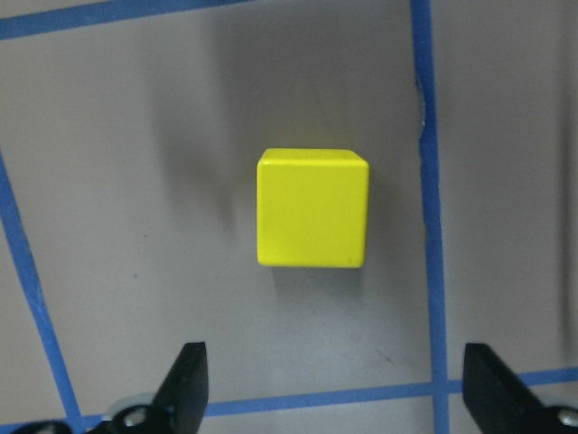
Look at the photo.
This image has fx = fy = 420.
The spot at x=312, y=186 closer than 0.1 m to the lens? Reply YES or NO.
NO
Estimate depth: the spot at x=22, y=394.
around 0.276 m
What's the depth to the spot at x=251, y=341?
around 0.265 m
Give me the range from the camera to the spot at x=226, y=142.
around 0.232 m
